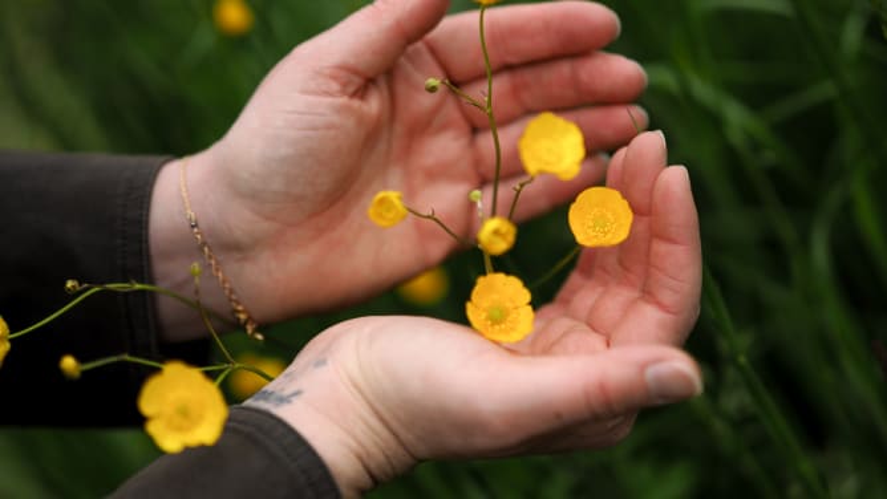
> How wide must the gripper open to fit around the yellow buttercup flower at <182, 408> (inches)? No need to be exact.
1 in
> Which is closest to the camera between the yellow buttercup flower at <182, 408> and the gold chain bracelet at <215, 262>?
the yellow buttercup flower
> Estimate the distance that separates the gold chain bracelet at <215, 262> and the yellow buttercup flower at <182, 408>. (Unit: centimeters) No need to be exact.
11 cm
